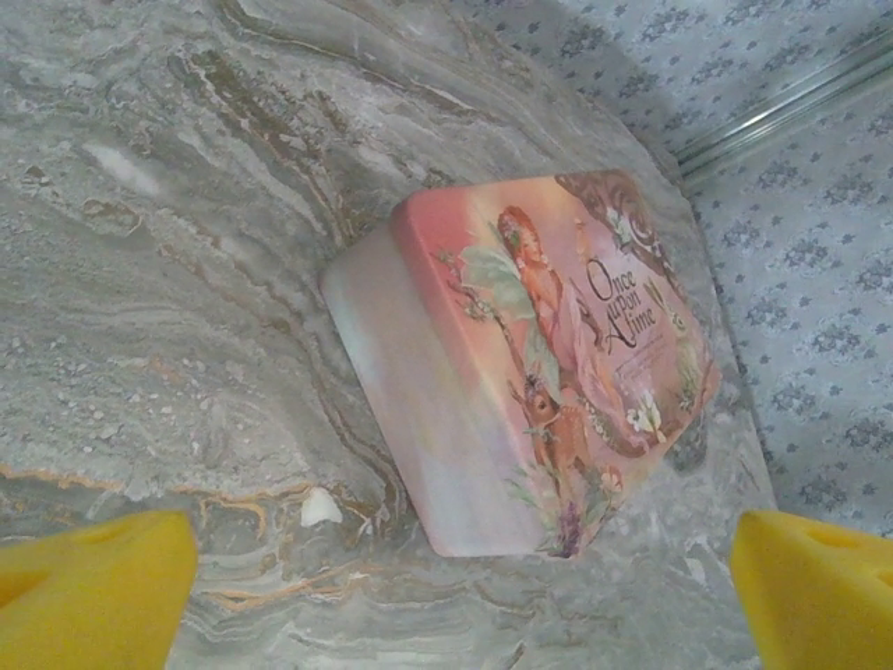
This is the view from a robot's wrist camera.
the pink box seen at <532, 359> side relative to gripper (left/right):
right
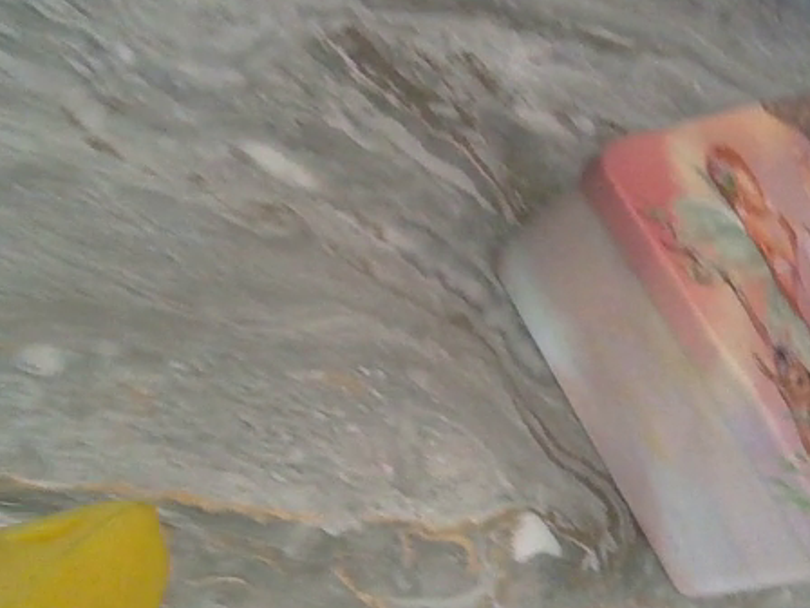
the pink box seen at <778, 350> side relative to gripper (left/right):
right
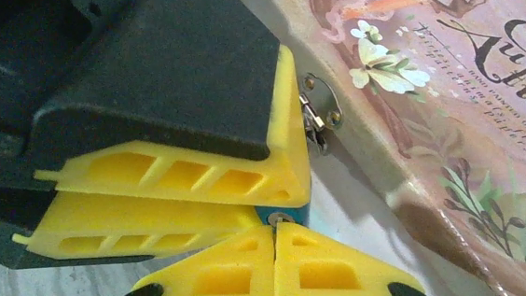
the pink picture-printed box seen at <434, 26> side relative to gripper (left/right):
right
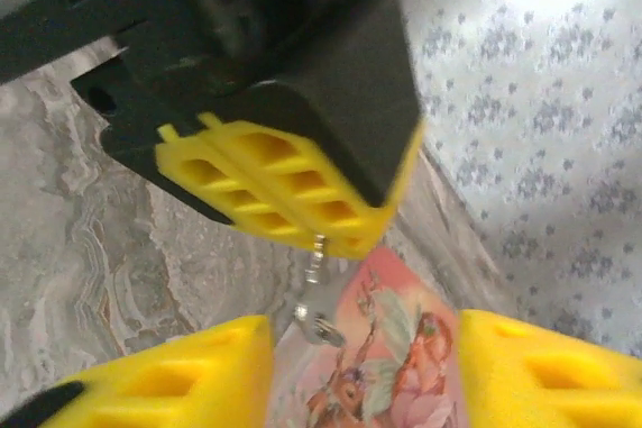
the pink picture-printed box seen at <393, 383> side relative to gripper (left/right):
right
